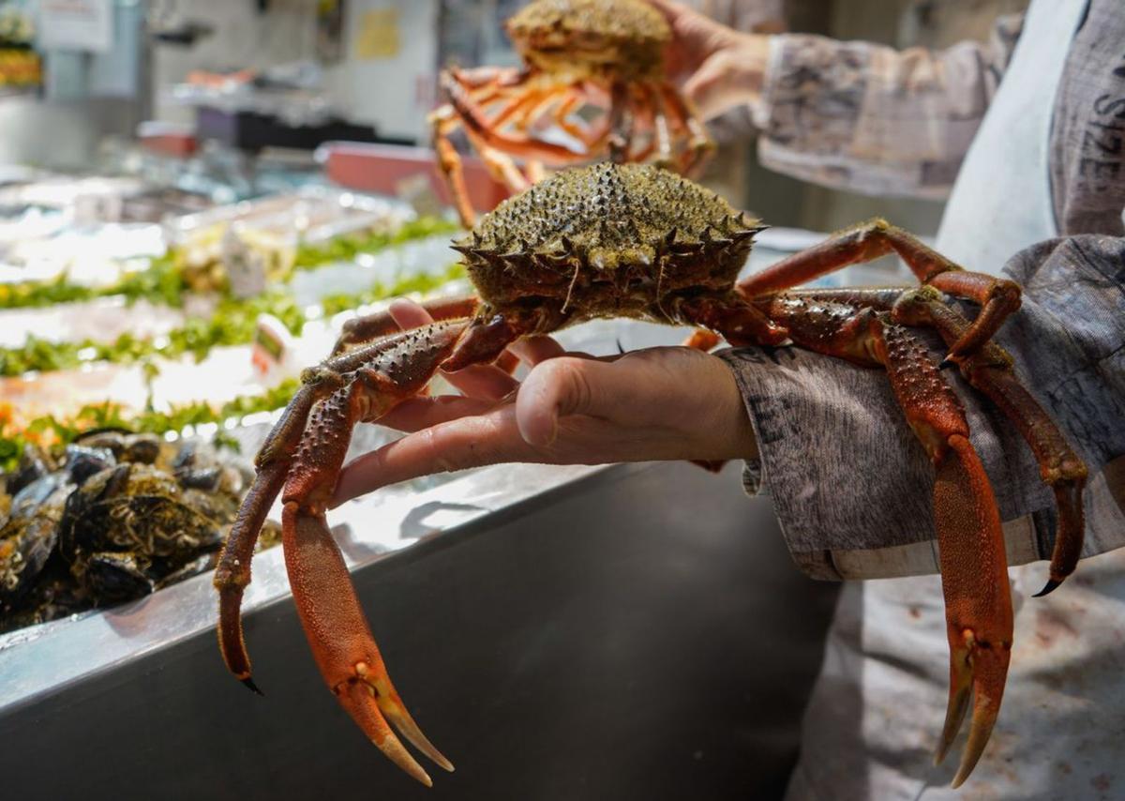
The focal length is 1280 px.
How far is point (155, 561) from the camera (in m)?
0.684
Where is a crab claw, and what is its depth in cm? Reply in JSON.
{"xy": [971, 596], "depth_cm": 54.5}
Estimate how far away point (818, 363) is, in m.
0.616
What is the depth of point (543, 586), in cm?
78.1
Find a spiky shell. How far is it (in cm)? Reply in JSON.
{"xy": [607, 241], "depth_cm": 62.0}
